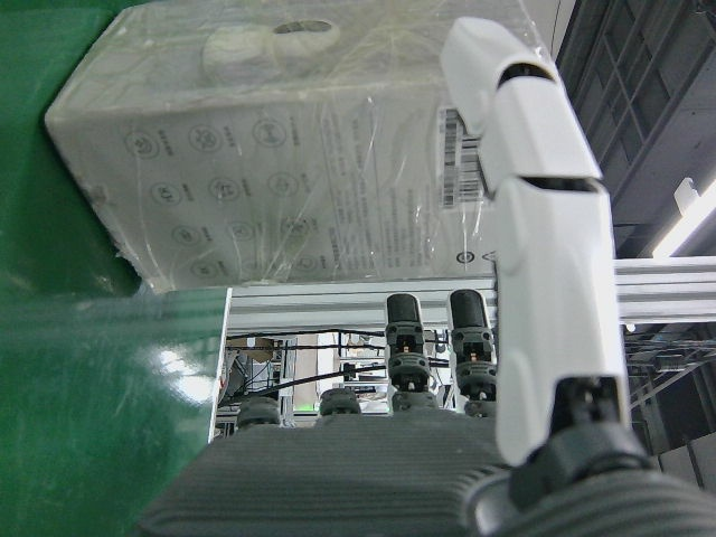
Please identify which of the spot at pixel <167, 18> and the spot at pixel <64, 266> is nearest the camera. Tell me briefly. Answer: The spot at pixel <64, 266> is closest.
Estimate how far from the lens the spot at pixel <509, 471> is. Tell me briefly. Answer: Depth: 9.0 cm.
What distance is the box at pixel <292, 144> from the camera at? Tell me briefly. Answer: Its depth is about 16.7 cm.
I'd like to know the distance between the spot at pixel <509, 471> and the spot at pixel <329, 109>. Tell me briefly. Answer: I'd say 11.4 cm.
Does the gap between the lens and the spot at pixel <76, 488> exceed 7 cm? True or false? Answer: true
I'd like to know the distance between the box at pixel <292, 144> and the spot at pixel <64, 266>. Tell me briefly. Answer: ~8.5 cm
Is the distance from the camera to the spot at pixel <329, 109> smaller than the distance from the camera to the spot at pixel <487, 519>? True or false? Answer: false
